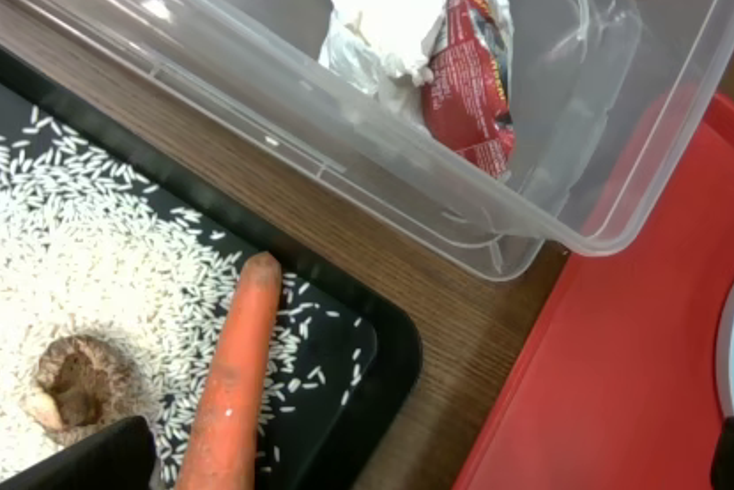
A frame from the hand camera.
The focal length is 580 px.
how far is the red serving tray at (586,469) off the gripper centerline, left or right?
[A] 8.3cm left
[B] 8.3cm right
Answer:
B
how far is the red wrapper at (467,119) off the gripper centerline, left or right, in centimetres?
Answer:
1.3cm right
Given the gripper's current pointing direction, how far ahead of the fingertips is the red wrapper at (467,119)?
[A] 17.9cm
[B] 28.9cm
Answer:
A
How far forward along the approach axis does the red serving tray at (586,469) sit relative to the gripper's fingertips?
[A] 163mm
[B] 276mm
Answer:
A
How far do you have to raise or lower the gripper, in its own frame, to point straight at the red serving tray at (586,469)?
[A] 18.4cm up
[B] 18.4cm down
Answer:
B
